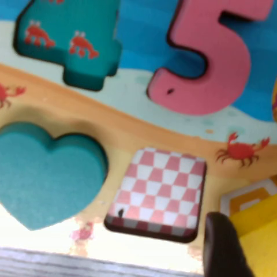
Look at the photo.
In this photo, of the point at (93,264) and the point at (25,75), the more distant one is the point at (93,264).
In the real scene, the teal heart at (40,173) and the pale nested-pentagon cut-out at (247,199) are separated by 7 centimeters, point to point.
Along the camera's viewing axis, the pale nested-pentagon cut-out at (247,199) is 12 centimeters out.
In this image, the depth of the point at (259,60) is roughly 11 centimeters.
